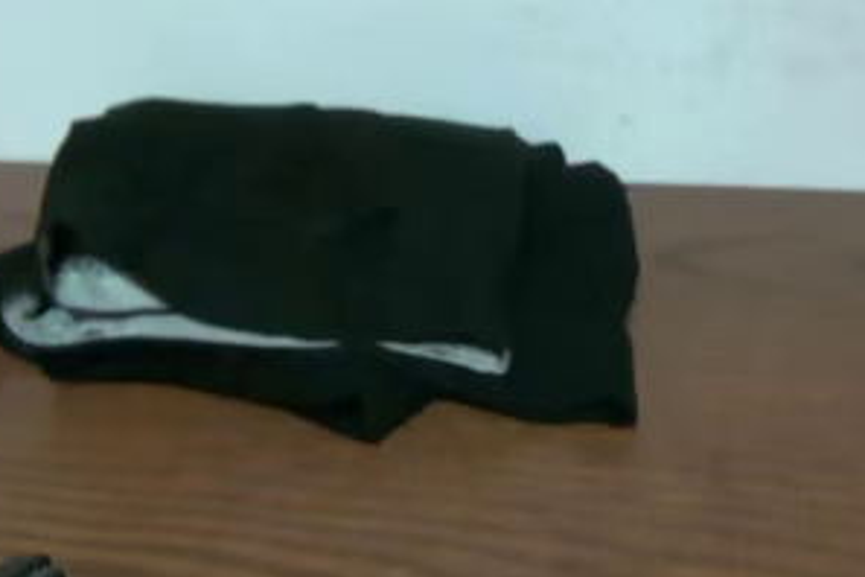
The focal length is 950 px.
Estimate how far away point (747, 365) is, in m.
0.448
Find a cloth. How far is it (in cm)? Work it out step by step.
Location: (330, 263)
Opposite edges: (39, 233), (626, 309)
Size in the image = √((626 − 39)² + (309 − 233)²) = 592 px
Physical size ≈ 26.3 cm
Depth = focal length × physical size / size in the image = 950 × 26.3 / 592 = 42.2 cm
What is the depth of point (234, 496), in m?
0.364
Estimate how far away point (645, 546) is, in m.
0.346
